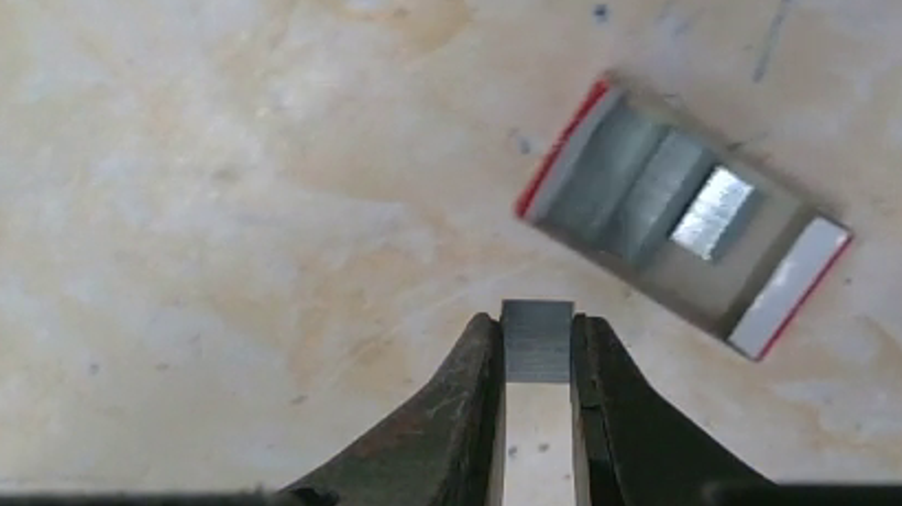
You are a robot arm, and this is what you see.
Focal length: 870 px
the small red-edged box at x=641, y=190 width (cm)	3.8
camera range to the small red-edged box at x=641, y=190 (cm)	20.0
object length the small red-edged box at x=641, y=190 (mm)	70
